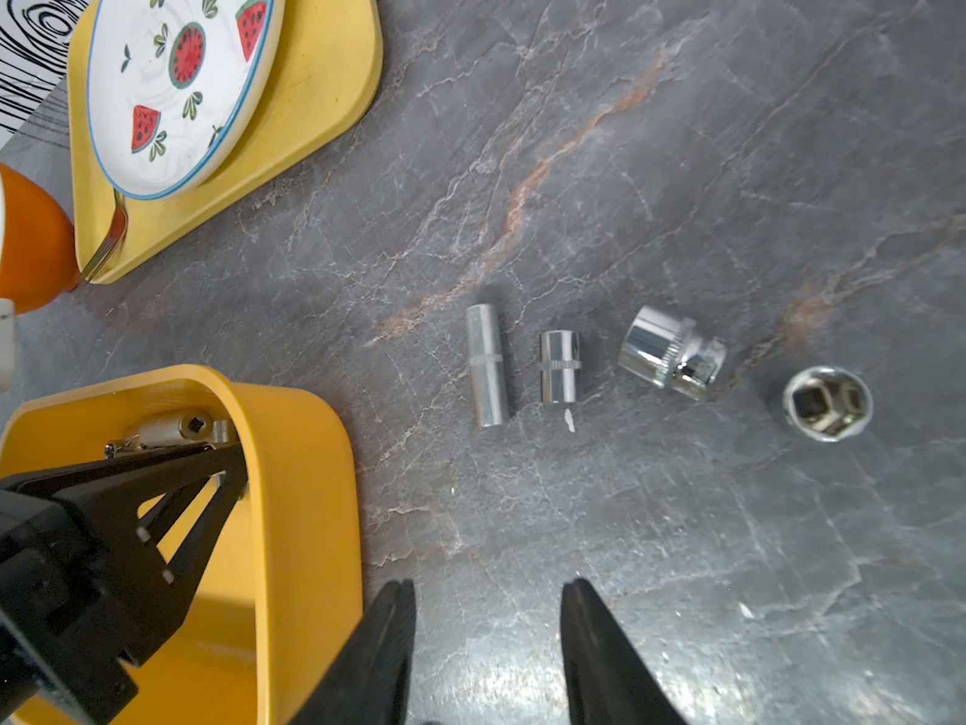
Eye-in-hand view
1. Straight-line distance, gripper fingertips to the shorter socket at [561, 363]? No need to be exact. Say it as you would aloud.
Eighty-three millimetres.
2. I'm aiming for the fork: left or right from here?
Left.
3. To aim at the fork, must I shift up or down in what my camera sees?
Up.
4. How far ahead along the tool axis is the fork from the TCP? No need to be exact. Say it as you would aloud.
Two hundred sixty-seven millimetres.
